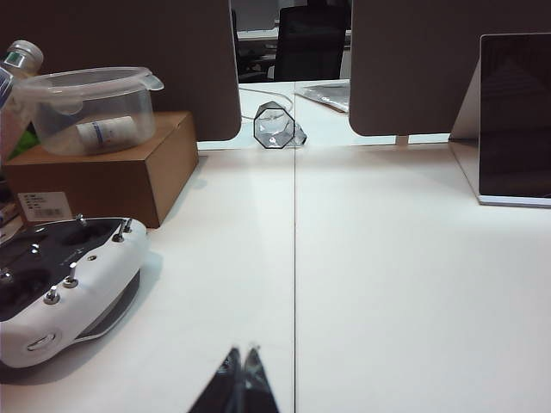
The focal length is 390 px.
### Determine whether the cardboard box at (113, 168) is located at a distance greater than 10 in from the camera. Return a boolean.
true

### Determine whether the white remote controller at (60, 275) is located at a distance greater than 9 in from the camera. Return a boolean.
true

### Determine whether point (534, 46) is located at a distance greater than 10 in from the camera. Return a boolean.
true

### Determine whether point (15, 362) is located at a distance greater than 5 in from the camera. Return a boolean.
true

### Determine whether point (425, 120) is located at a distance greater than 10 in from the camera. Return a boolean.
true

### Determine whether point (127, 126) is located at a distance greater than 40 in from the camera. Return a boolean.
false

